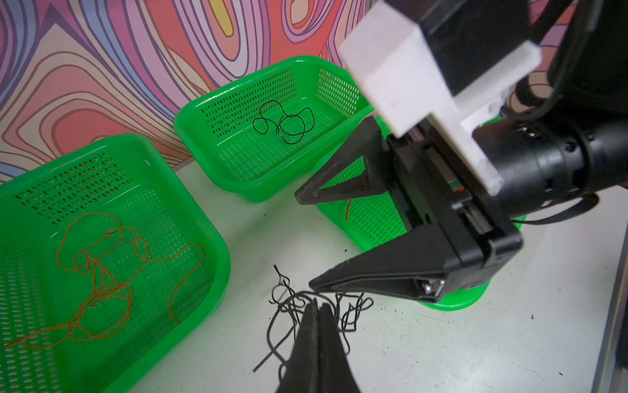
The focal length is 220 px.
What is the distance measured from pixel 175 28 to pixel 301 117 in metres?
0.291

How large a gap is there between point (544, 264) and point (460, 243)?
16.46 inches

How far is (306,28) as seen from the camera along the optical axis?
567 millimetres

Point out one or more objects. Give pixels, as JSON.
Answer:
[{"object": "black cable", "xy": [284, 120]}]

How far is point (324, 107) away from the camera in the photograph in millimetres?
581

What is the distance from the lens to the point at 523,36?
0.210ft

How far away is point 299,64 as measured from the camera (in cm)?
55.3

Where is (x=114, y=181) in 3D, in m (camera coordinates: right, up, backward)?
(-0.386, 0.020, -0.419)

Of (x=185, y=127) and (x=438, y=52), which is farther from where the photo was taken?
(x=185, y=127)

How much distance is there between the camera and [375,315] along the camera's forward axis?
12.68 inches

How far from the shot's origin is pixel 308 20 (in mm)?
561

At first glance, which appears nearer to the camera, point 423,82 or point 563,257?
point 423,82

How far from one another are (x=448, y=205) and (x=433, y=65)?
6.5cm

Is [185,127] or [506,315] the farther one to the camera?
[185,127]

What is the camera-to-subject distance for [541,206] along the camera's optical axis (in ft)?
0.405

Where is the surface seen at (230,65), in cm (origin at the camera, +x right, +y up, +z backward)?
(-19.0, 26.4, -48.6)

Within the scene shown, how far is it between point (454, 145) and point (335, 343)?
0.264 ft

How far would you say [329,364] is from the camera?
0.206 feet
